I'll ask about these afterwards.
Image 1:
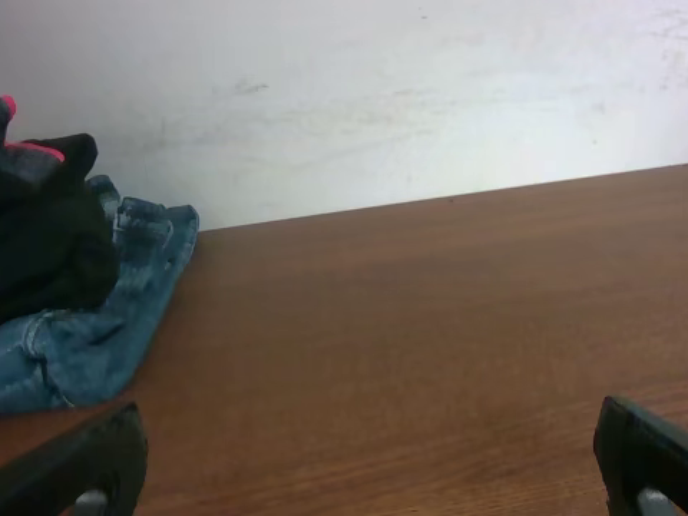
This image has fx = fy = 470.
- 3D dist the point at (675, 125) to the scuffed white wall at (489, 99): 0.285 m.
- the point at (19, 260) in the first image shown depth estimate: 0.365 m.
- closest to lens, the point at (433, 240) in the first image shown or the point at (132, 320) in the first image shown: The point at (132, 320) in the first image shown.
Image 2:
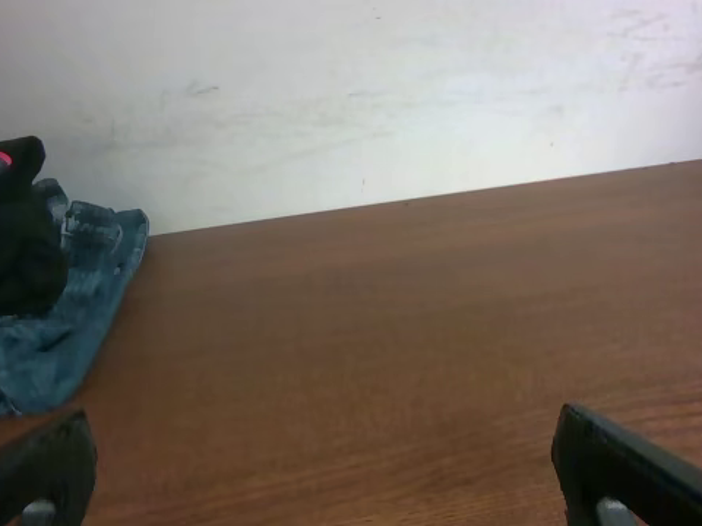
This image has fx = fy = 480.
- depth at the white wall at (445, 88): 0.597 m.
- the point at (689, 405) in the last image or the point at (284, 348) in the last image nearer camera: The point at (689, 405) in the last image.
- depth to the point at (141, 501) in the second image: 0.279 m.
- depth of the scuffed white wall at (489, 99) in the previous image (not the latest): 0.587 m.
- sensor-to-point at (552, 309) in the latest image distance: 0.425 m.
